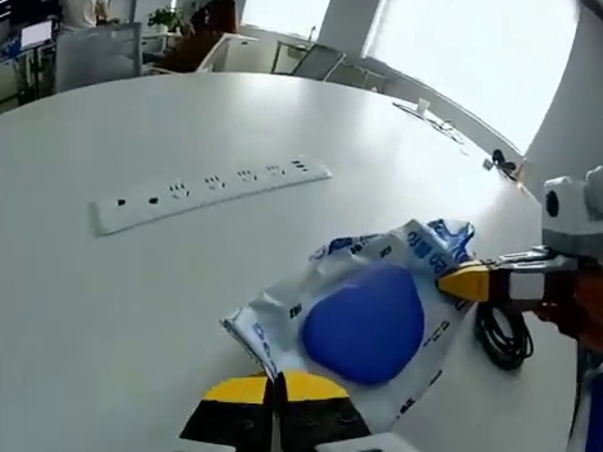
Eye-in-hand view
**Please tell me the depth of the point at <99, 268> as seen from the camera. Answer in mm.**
166 mm

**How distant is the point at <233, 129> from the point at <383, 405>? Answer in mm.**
408 mm

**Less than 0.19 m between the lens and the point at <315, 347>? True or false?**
true

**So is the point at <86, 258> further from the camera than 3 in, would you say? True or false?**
true

